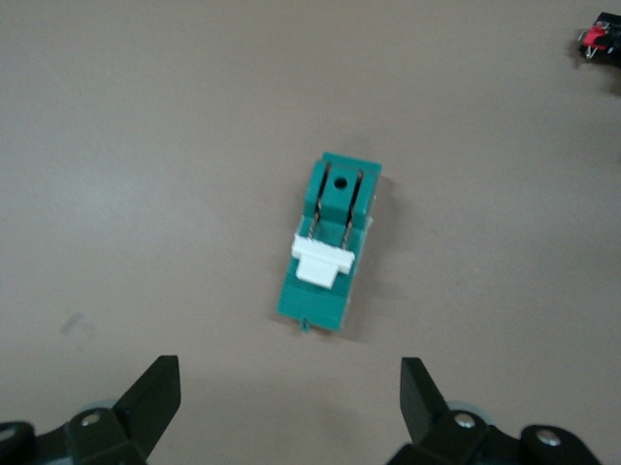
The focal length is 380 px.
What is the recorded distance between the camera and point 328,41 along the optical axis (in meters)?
0.320

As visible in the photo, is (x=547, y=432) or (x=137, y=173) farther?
(x=137, y=173)

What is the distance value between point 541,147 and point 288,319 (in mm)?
229

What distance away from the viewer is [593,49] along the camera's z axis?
28.3cm

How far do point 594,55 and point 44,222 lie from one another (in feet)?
1.516

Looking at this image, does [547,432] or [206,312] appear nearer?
[547,432]

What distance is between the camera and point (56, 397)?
27.8cm

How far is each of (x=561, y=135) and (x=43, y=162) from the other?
0.424 meters

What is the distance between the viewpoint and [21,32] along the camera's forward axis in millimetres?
357

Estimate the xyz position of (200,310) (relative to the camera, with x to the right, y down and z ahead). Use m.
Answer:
(-0.085, 0.056, 0.282)

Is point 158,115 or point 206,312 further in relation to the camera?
point 158,115

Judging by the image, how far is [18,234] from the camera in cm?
31.1

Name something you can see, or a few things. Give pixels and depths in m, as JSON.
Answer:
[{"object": "switch", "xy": [335, 198], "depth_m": 0.240}]

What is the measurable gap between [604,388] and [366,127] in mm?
244

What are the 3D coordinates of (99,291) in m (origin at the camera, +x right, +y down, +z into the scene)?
(-0.168, 0.043, 0.293)

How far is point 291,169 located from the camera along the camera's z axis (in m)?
0.299

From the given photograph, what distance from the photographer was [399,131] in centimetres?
29.6

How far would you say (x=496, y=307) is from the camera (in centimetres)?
26.0
